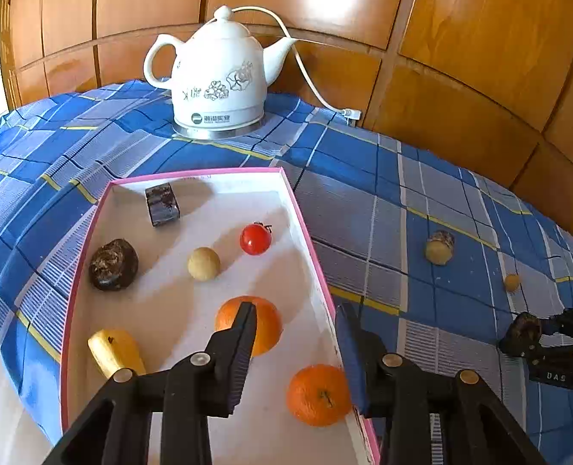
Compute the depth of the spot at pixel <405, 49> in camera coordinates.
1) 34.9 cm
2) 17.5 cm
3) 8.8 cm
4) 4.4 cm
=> 1) 34.9 cm
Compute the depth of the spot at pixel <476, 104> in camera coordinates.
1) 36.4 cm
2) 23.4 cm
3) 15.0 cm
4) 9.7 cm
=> 1) 36.4 cm
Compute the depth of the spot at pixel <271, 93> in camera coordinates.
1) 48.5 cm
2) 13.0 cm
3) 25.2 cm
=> 1) 48.5 cm
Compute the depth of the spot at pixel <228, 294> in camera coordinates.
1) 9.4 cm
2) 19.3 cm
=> 2) 19.3 cm
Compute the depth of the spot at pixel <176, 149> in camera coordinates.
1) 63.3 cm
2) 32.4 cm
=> 2) 32.4 cm
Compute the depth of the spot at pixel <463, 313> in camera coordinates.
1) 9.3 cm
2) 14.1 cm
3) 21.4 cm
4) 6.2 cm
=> 3) 21.4 cm
